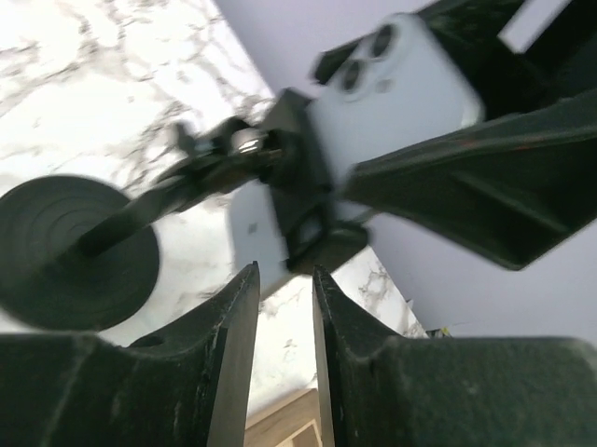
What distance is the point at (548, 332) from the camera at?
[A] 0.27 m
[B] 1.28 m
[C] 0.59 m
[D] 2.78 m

C

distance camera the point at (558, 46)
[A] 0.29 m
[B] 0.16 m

B

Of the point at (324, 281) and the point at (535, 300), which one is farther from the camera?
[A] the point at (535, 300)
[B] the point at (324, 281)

A

